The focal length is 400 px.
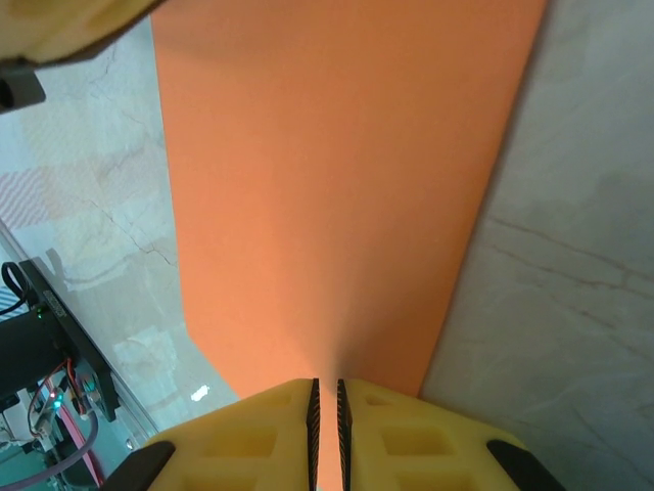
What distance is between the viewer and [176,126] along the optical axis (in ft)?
0.367

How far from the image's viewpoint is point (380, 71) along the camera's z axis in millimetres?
62

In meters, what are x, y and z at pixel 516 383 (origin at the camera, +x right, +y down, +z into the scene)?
(0.032, 0.022, 0.065)

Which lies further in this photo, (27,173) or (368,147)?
(27,173)

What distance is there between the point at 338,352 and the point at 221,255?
0.047 metres

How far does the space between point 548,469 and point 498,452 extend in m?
0.015

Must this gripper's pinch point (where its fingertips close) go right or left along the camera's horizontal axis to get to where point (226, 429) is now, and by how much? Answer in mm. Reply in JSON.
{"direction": "left", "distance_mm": 18}

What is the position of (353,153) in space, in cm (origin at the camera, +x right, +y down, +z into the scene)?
(0.5, -1.7, 7.1)

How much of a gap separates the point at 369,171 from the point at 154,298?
5.44 inches

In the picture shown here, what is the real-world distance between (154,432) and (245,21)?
282 millimetres

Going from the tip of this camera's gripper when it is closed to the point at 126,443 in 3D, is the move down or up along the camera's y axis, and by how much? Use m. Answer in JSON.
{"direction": "down", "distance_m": 0.148}

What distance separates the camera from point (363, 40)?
62 mm

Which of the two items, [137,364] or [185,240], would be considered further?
[137,364]

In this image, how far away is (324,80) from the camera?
0.070m

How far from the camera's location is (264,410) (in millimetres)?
73

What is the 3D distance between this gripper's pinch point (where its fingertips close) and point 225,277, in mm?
49

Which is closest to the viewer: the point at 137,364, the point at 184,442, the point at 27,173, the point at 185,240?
the point at 184,442

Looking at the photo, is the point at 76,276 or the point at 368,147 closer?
the point at 368,147

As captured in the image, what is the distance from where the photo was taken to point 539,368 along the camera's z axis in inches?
2.40

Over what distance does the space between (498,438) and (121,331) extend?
0.234 meters

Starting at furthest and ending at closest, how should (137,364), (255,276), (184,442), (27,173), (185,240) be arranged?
(27,173) > (137,364) > (185,240) > (255,276) > (184,442)

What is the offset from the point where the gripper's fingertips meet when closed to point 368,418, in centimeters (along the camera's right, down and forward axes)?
(0.7, -0.5, -2.3)

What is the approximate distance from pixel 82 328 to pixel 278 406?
33.2 cm

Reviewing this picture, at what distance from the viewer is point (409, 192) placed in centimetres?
6.6

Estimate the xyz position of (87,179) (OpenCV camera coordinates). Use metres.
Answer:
(-0.110, -0.032, 0.187)

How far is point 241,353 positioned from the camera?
5.15 inches

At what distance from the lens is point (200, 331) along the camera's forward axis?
15.0cm
